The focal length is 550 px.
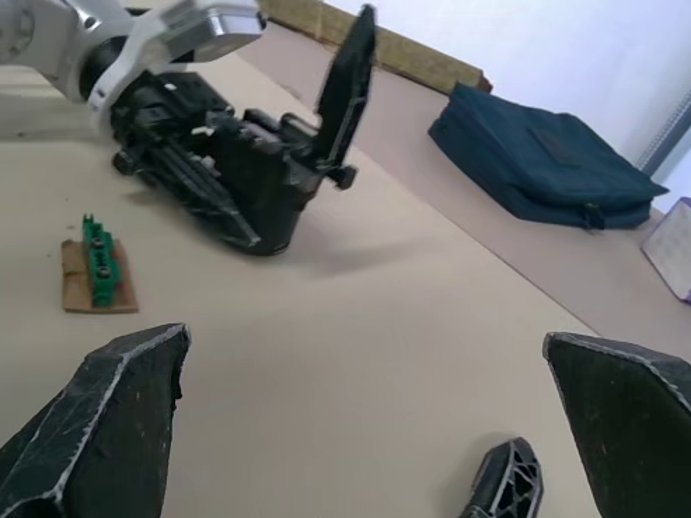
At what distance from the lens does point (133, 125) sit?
29.4 cm

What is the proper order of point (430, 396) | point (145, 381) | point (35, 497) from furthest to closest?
point (430, 396)
point (145, 381)
point (35, 497)

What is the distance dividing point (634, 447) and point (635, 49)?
0.989 metres

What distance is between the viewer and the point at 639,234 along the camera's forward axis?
61.2 centimetres

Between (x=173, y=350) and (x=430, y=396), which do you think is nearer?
(x=173, y=350)

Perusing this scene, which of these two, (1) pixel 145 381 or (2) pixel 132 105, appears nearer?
(1) pixel 145 381

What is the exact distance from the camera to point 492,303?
366 millimetres

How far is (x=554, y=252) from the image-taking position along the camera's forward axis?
18.84 inches

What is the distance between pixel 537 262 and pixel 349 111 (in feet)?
0.813

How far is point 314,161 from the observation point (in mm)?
279

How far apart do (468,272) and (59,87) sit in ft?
0.943

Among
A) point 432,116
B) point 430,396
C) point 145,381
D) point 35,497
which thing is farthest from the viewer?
point 432,116

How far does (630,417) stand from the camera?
0.078 meters

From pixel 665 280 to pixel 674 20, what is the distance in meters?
0.563

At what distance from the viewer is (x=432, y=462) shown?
0.235 metres

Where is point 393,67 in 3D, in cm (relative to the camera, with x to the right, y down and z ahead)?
(6.7, -27.0, 79.2)

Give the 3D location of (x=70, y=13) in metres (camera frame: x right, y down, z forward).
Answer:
(-0.149, -0.134, 0.300)

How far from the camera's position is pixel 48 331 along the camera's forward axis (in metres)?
0.216

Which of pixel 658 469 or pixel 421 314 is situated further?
pixel 421 314

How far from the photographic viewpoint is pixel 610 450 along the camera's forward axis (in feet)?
0.273

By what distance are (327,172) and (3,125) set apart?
196 mm

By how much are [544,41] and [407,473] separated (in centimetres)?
92.8

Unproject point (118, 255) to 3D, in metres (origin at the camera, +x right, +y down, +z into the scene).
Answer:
(-0.109, -0.002, 0.263)
